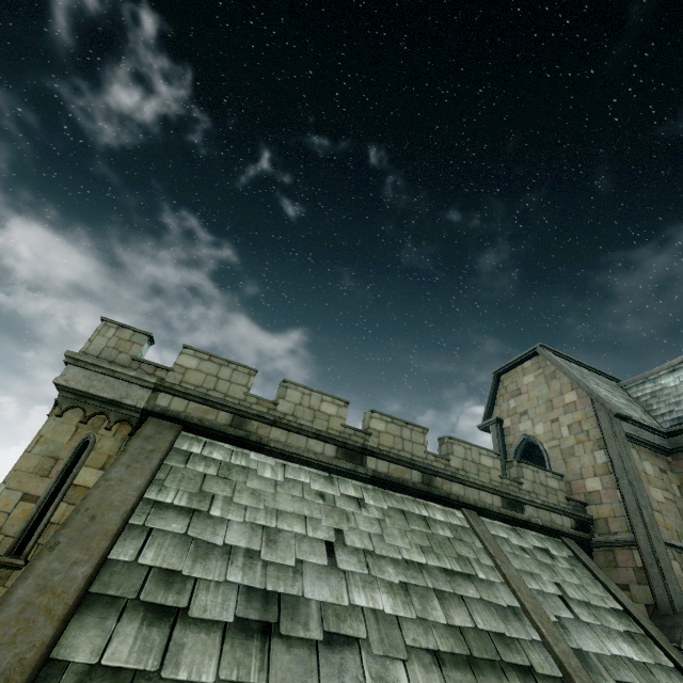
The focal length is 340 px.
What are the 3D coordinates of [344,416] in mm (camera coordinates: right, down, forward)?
(83, 2327, 10562)

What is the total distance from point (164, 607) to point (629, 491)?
45.2 ft

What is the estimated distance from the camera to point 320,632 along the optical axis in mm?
5469

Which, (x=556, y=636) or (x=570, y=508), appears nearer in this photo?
(x=556, y=636)

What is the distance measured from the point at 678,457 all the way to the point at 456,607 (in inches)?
474

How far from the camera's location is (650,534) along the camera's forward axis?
10.5 metres

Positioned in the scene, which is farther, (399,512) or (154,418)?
(399,512)

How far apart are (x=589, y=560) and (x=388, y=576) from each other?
821 centimetres

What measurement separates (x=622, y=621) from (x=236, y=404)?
11623 millimetres

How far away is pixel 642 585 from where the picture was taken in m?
10.4

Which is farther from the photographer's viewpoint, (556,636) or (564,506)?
(564,506)

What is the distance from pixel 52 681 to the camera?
12.4 ft

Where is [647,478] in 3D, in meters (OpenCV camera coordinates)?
(10.77, 4.83, 12.03)

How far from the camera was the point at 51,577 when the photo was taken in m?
4.55

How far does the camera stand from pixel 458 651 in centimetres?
616

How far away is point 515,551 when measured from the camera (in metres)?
9.90

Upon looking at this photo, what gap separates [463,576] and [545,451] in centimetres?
926

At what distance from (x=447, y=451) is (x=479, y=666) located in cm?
590

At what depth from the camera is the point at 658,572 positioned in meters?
9.95

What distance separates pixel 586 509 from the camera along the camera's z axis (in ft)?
41.4

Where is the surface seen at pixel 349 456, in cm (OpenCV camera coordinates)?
(23, 335, 996)

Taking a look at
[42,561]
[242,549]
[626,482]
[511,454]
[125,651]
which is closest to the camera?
[125,651]

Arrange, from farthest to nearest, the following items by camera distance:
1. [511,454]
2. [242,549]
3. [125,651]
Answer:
[511,454], [242,549], [125,651]
